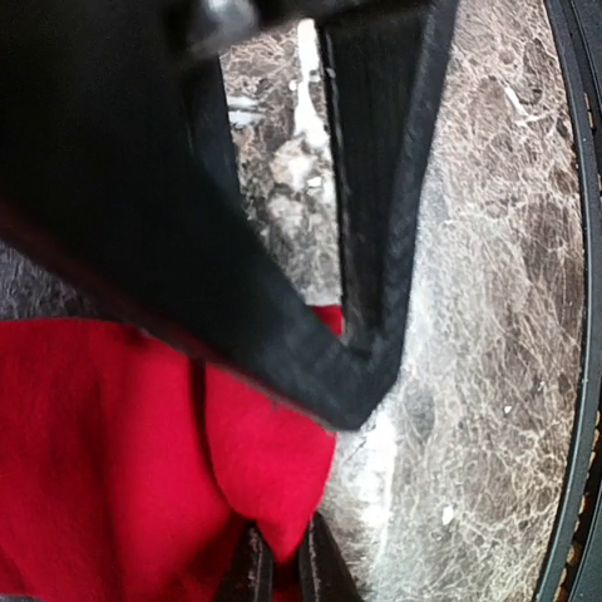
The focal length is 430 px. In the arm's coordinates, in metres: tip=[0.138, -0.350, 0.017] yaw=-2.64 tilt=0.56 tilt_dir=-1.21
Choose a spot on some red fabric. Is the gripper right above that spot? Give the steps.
Red fabric: at (69, 460)
Going straight down, the gripper lands at: (281, 514)
Offset right in the picture ≈ -0.051 m
Offset up in the picture ≈ 0.014 m
Picture right, in the arm's axes = (cos(yaw), sin(yaw)) = (cos(-2.64), sin(-2.64)) = (-0.877, -0.481)
Picture up, in the arm's axes = (-sin(yaw), cos(yaw)) = (0.481, -0.877)
Move = offset right × picture right + offset up × picture up = -0.051 × (-0.877, -0.481) + 0.014 × (0.481, -0.877) = (0.051, 0.012) m
Target = tip + move = (0.138, -0.350) + (0.051, 0.012) = (0.189, -0.338) m
Distance to move = √(0.051² + 0.012²) = 0.052 m
Lined up (within 0.02 m)? 0.052 ≥ 0.02, so no
